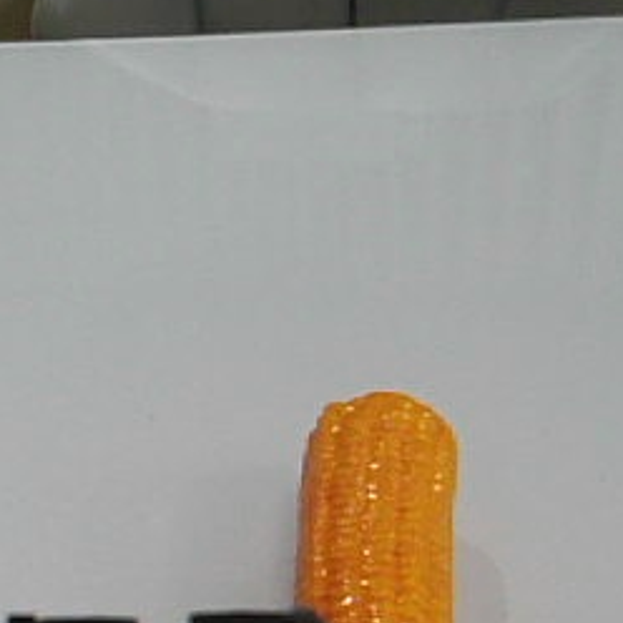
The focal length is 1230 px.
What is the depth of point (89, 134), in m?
0.720
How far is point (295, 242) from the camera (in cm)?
57.4
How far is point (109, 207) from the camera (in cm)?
62.4
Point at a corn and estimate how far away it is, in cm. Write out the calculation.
Location: (380, 556)
Edge pixels: (297, 567), (455, 571)
Size in the image = √((455 - 297)² + (571 - 567)²) = 158 px
Physical size ≈ 4.2 cm
Distance from the camera = focal length · physical size / size in the image = 1230 · 4.2 / 158 = 32.7 cm
